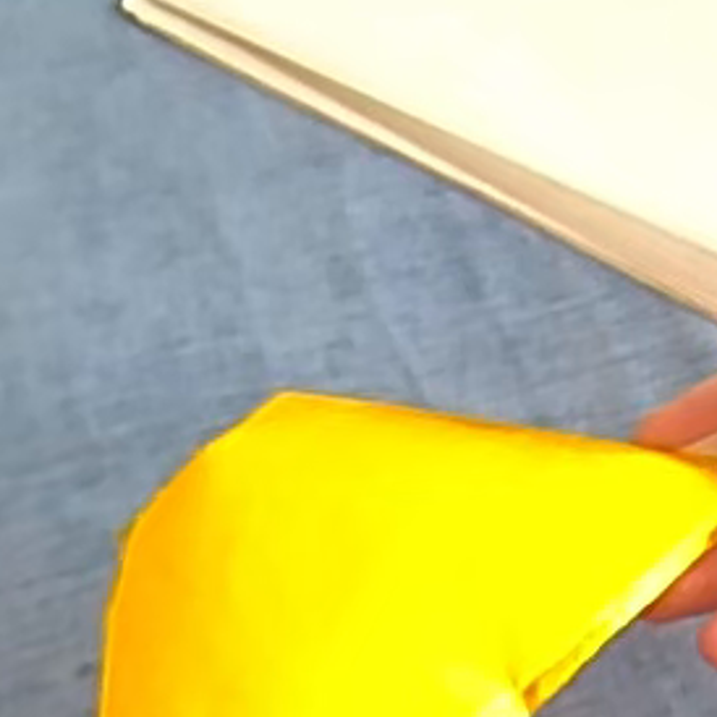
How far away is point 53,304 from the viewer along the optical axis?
0.459 meters

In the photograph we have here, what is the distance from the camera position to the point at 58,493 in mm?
414

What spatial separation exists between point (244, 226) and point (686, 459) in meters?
0.198

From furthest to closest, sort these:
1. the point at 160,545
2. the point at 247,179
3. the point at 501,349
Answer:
the point at 247,179 → the point at 501,349 → the point at 160,545

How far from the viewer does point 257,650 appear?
0.966 ft

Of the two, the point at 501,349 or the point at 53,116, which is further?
the point at 53,116

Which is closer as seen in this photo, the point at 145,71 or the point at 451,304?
the point at 451,304

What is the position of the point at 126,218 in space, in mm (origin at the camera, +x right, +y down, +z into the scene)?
(-72, -44, 481)

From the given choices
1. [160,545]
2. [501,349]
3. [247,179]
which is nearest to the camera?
[160,545]

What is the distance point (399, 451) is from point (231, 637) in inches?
1.97

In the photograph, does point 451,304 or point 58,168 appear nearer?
point 451,304

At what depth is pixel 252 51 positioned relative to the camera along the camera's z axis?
20.60 inches

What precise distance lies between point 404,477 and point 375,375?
12.8cm

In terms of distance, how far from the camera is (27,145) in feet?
1.655

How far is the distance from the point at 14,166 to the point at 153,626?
0.243 metres

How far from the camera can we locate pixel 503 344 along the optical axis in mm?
439

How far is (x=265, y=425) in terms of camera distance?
0.311 m

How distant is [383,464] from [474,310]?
146 mm

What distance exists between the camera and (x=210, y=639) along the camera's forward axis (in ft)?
0.968

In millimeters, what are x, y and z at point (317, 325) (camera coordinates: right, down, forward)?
(-12, -10, 446)

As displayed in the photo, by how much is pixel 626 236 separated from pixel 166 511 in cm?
20.2

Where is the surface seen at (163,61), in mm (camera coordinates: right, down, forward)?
(-66, -102, 527)

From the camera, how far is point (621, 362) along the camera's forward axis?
0.432 metres
